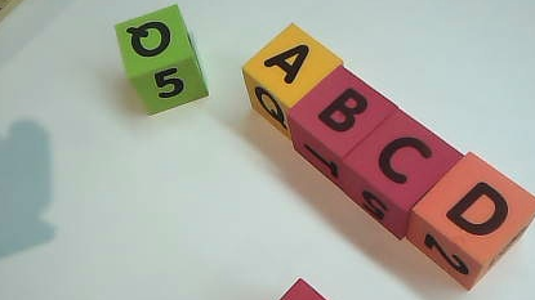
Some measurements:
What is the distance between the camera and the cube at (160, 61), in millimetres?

416mm

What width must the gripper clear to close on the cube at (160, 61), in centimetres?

5.1cm

